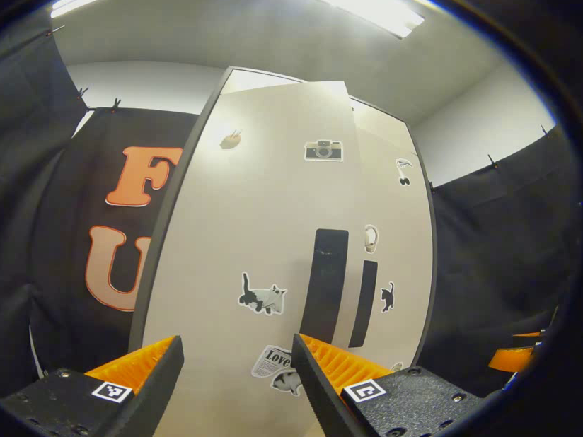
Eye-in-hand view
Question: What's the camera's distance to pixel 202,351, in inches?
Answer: Depth: 8.4 in.

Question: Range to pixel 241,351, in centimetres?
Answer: It's roughly 22.1 cm from the lens.

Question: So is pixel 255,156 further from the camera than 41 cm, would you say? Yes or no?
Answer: no

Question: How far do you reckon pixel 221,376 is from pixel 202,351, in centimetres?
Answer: Estimated: 4.7 cm.

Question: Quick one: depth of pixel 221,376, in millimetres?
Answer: That's 204 mm.

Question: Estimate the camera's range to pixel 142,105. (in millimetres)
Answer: About 841 mm from the camera.

